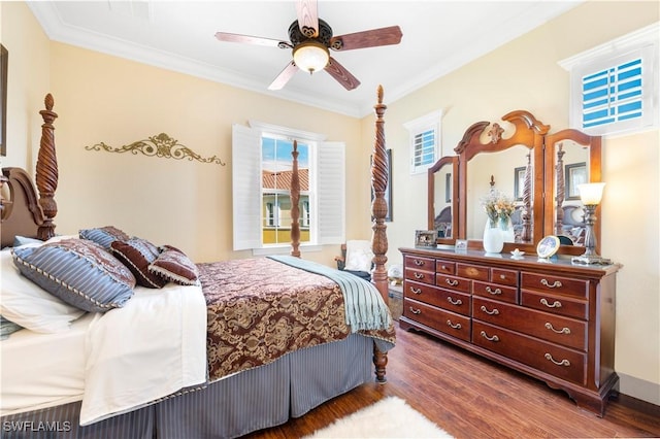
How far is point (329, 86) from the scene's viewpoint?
3.72 metres

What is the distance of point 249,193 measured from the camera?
11.6ft

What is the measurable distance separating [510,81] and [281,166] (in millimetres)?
2879

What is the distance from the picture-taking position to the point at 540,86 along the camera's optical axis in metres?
2.37

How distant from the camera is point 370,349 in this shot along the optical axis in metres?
1.99

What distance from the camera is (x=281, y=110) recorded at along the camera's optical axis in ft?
12.6

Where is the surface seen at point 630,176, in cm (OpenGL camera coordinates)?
(213, 30, -191)

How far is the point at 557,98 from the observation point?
227 centimetres

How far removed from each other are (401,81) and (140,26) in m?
2.92

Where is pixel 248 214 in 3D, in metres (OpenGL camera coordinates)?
(-1.07, 0.06, -3.53)

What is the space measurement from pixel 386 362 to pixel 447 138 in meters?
2.49

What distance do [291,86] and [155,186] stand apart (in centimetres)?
216

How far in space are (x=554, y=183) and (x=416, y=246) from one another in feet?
4.46

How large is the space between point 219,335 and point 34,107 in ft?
8.62

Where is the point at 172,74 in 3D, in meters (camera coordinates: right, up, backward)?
(-1.81, 1.67, -3.11)

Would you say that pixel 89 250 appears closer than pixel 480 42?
Yes

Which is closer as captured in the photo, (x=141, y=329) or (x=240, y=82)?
(x=141, y=329)

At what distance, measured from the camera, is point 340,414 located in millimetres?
1691

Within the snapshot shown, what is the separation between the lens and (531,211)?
94.1 inches

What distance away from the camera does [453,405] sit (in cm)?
177

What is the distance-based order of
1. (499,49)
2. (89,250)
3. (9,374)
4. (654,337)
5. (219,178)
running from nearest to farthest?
(9,374), (89,250), (654,337), (499,49), (219,178)

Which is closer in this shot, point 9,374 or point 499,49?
point 9,374

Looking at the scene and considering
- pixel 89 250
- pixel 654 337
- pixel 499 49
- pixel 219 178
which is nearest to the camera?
pixel 89 250
